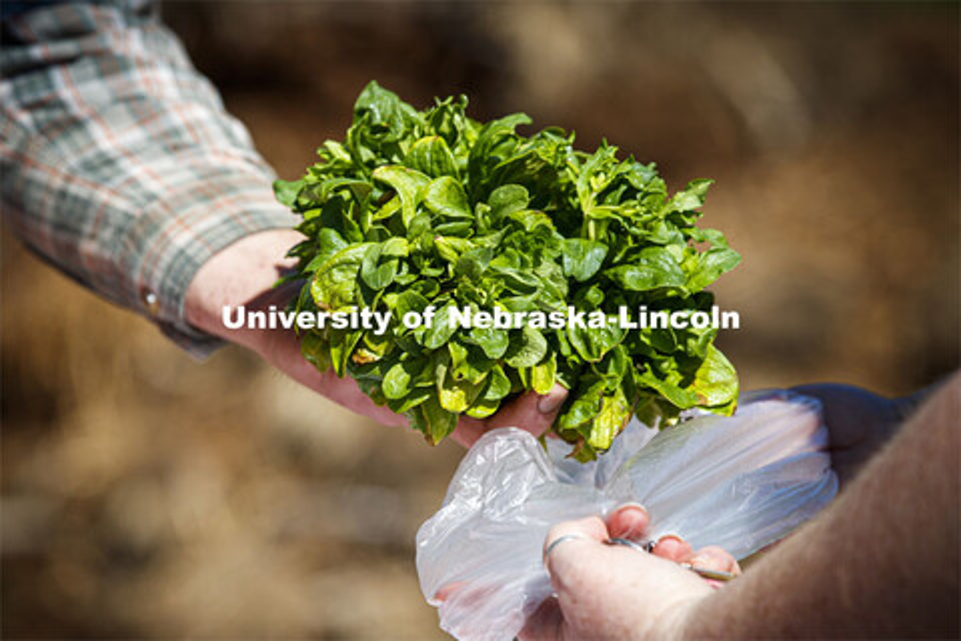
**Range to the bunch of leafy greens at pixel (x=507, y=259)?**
The camera is 63.3 centimetres from the bunch of leafy greens at pixel (x=507, y=259).

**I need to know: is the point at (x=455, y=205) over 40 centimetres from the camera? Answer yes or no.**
Yes.

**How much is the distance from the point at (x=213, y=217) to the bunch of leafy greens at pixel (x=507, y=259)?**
I'd say 25.0 centimetres.

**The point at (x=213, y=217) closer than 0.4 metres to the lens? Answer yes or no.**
No.

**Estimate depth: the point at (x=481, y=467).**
Maybe 67.3 centimetres.

